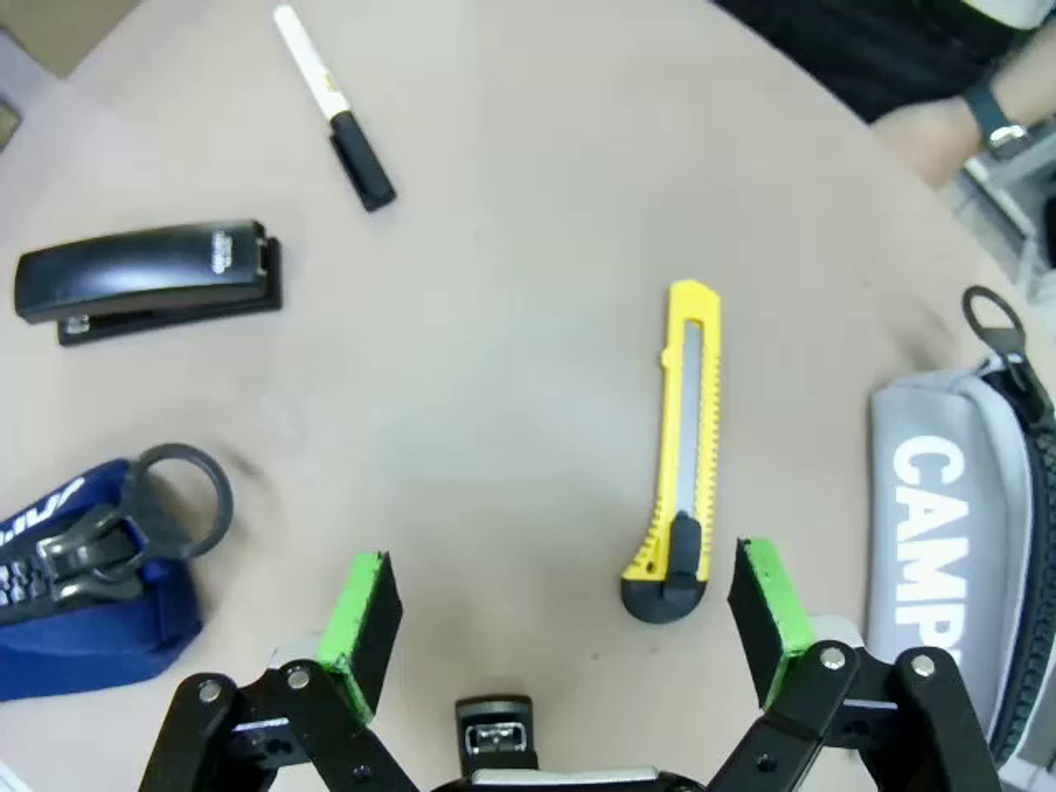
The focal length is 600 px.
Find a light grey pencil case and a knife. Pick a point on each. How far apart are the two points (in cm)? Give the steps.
Light grey pencil case: pixel (966, 528), depth ≈ 22.3 cm
Knife: pixel (685, 447), depth ≈ 25.1 cm
Offset across the image ≈ 14.1 cm
Depth offset = 25.1 - 22.3 = 2.8 cm
Straight-line distance = sqrt(offset across the image^2 + depth offset^2) = sqrt(14.1^2 + 2.8^2) = 14.4 cm
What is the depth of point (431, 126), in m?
0.258
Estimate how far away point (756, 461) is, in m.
0.260
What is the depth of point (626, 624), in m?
0.246
